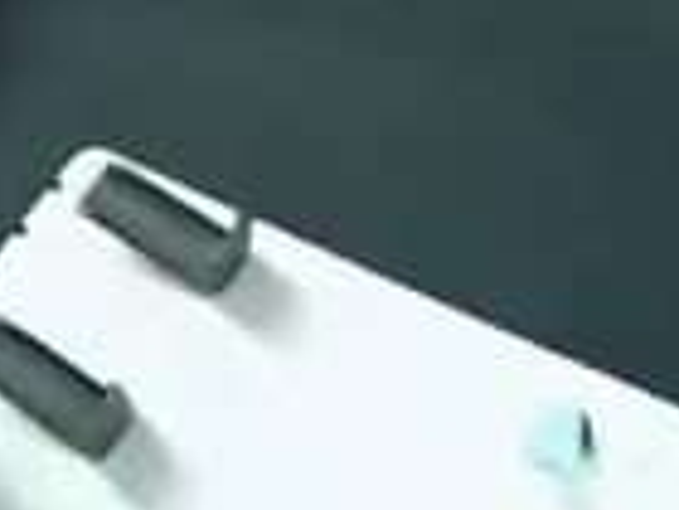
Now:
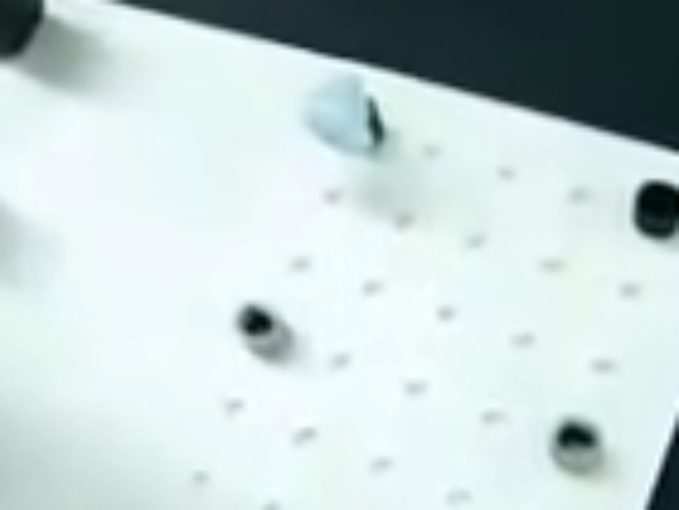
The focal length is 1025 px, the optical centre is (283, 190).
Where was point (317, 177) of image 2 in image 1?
[520, 490]
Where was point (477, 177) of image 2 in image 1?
out of view
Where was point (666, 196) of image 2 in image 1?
out of view
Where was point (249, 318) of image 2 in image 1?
out of view
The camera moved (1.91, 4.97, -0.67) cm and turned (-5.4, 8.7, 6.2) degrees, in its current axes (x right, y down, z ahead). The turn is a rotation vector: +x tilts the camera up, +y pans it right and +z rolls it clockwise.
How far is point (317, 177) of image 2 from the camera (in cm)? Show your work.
Same point in image 1: (520, 490)
Lens distortion: too large to triangulate
Depth by eye ≈ 27.0 cm
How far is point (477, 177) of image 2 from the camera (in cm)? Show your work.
Same point in image 1: out of view, so can't triangulate
Depth by eye ≈ 25.9 cm
